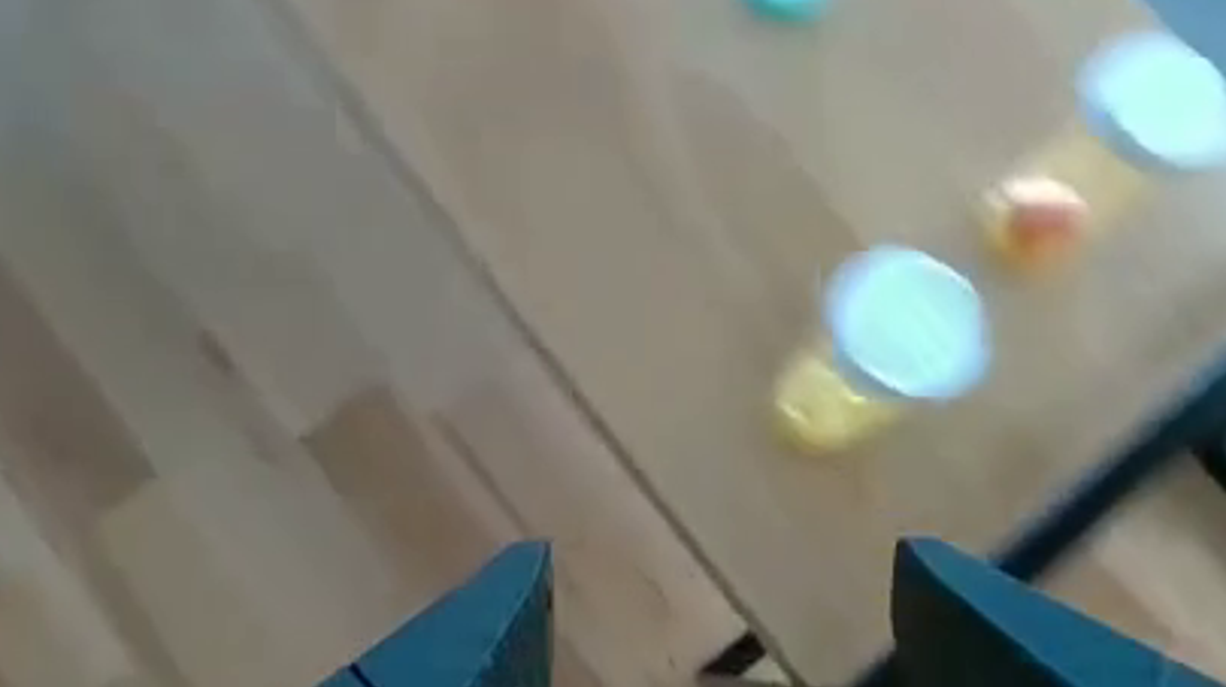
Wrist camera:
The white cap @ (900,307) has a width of 27 millimetres.
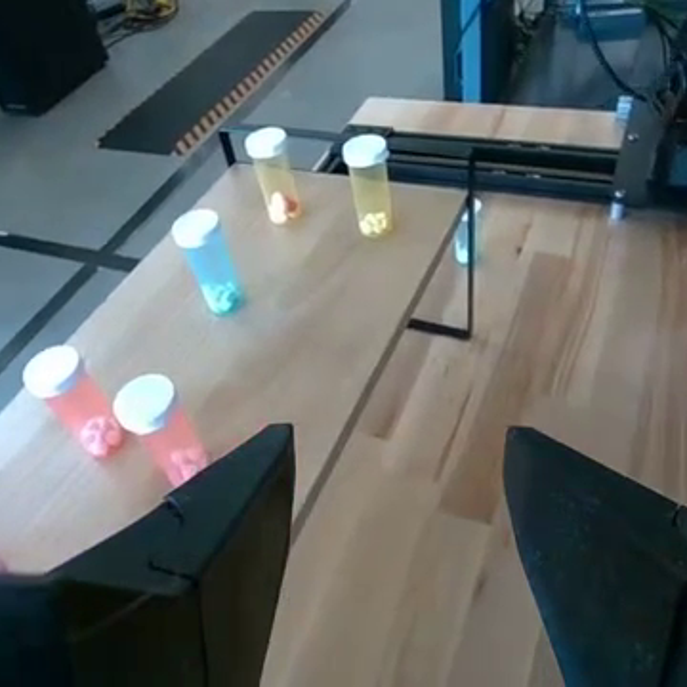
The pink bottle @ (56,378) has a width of 23 millimetres.
